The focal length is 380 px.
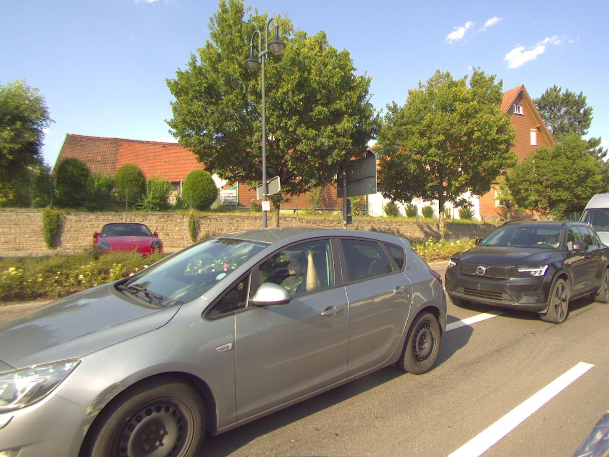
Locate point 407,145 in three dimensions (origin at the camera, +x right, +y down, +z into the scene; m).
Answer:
(4.68, -3.64, 16.98)

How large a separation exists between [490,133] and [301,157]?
8564 mm

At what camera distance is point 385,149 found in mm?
18143

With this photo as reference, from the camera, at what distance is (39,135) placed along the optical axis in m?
20.7

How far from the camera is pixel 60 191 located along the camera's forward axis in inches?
793

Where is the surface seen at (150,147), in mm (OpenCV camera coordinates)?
(-16964, -8604, 42045)

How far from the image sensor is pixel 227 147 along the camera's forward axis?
41.0ft

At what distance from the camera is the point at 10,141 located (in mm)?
18695

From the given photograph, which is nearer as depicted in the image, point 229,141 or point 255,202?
point 229,141

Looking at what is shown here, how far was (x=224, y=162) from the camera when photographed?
49.8 feet

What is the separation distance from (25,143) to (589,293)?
23930 millimetres

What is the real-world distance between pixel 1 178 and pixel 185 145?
12.1 metres

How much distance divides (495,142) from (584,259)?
11.2m

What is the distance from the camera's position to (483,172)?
2078 cm

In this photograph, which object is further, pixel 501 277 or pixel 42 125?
pixel 42 125

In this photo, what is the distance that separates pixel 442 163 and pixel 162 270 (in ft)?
52.0

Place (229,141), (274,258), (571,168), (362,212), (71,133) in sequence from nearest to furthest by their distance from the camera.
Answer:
(274,258), (229,141), (571,168), (362,212), (71,133)

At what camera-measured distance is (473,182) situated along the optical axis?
20123 mm

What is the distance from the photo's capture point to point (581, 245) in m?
6.35

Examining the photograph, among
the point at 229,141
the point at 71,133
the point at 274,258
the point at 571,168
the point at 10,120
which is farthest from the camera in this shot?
the point at 71,133

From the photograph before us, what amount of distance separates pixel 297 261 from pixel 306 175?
10791 millimetres

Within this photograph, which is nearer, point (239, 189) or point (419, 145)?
point (419, 145)

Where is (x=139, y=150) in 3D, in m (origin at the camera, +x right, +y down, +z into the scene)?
(-17.71, -8.08, 40.97)
